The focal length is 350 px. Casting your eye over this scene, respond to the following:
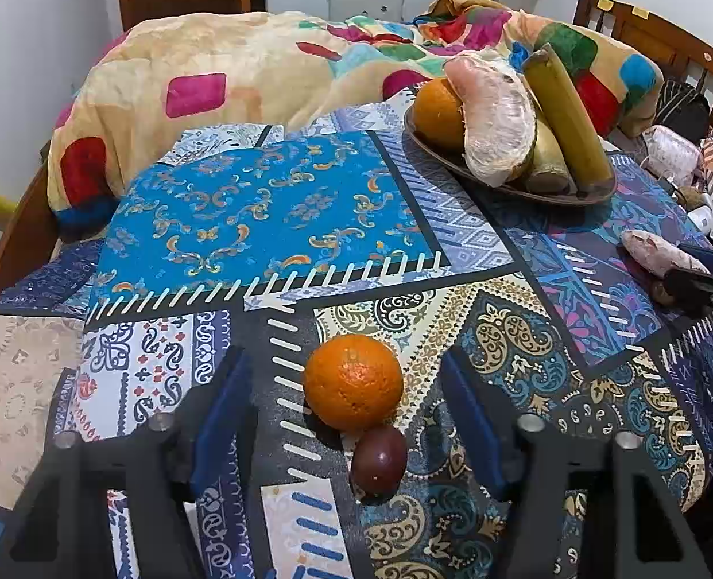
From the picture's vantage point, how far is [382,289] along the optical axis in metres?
0.18

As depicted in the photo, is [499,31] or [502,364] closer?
[502,364]

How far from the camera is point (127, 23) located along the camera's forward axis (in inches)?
60.29

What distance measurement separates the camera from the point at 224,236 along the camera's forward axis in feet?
0.66

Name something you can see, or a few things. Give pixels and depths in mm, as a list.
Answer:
- patchwork bedspread [254,214]: 211 mm
- dark purple passion fruit [378,459]: 110 mm
- loose orange [353,382]: 117 mm
- colourful blanket [208,65]: 438 mm

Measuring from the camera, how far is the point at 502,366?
0.15 metres

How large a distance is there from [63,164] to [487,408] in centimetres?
62.4

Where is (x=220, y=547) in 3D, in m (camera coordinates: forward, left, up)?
(0.096, 0.048, -0.096)

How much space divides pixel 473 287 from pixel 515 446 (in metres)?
0.12

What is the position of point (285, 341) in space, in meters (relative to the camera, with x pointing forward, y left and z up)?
(0.158, 0.032, -0.024)

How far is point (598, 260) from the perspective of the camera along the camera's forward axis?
0.645 ft

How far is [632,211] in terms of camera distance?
0.24 m

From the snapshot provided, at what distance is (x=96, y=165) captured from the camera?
1.341 feet

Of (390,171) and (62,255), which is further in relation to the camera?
(62,255)

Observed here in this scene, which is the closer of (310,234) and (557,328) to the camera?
(557,328)

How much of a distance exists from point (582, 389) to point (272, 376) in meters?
0.14

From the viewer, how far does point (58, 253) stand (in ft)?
1.36

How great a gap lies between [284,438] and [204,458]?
0.06 m
